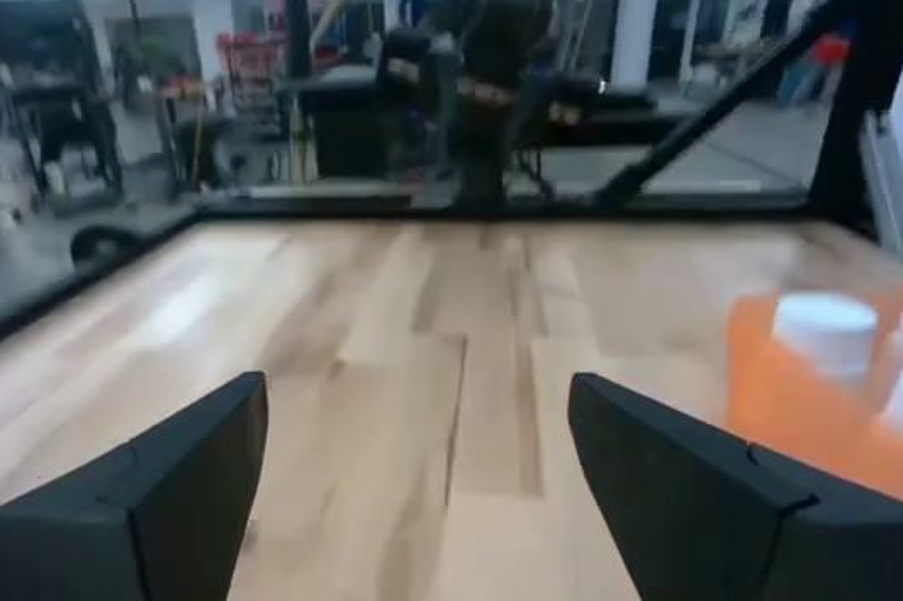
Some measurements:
Input: How should the jaws travel relative to themselves to get to the basket near 798,398? A rough figure will do.
Output: right by 183 mm, down by 70 mm and forward by 120 mm
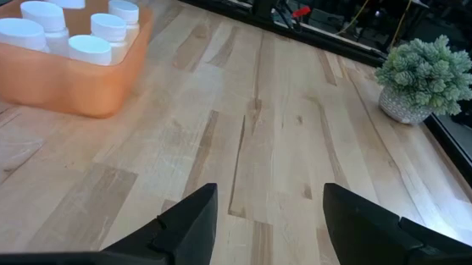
Input: How should the jaws travel relative to themselves to get to the basket near 65,73? A rough figure will do.
Output: left by 182 mm, up by 35 mm and forward by 167 mm
